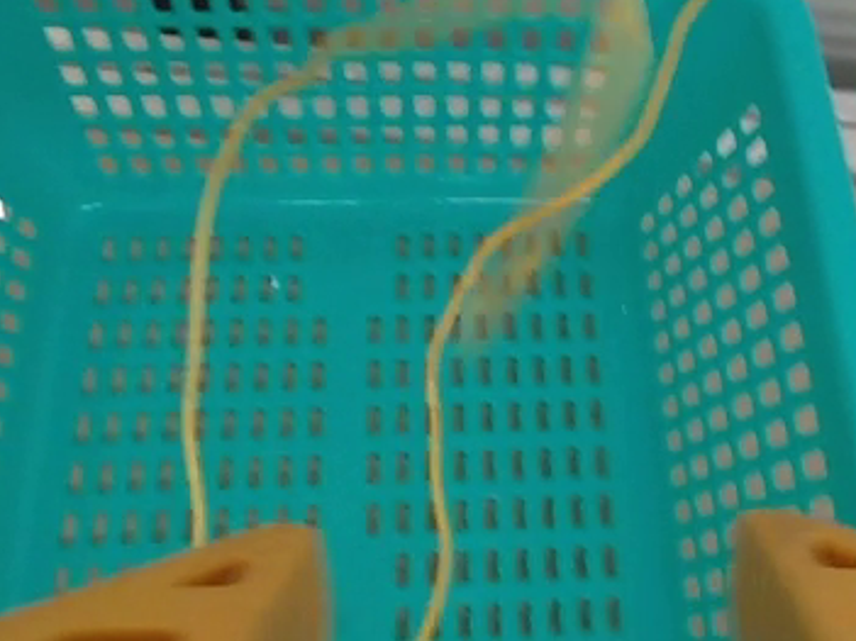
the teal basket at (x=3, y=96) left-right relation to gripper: left
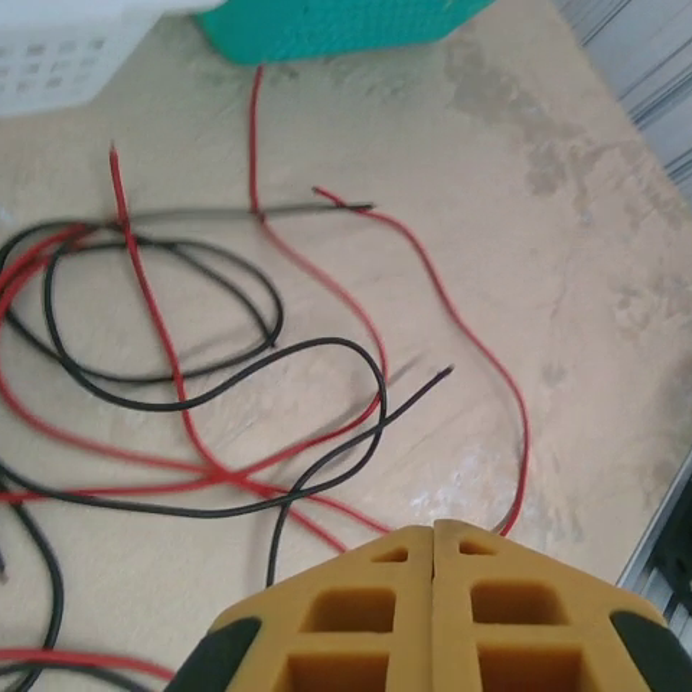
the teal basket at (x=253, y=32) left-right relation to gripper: left
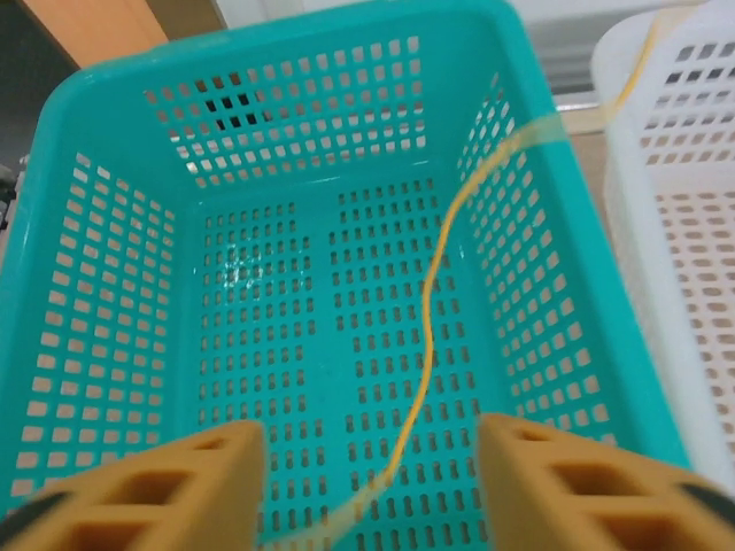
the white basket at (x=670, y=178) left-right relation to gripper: right
